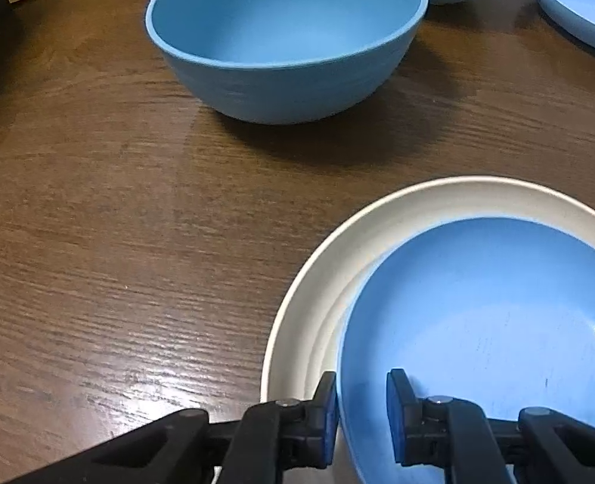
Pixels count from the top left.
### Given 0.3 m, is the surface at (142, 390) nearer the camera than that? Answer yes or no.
Yes

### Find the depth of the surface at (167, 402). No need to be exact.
0.18 m

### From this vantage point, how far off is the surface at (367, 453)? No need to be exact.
0.14 m

